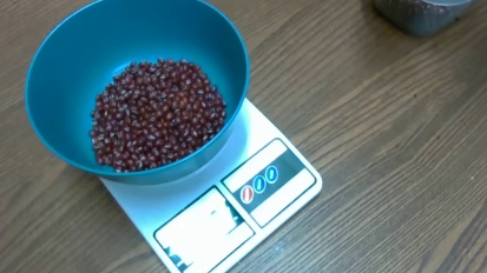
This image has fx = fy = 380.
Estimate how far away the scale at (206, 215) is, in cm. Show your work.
Physical span ~ 15.0 cm
Edges: (146, 239), (283, 136)
Span in the image = sqrt((283 - 146)**2 + (239 - 136)**2) = 171 px
Depth = focal length * physical span / span in the image = 380 * 15.0 / 171 = 33.3 cm
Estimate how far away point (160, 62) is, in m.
0.36
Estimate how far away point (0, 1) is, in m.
0.46
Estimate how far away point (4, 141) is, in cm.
38.2
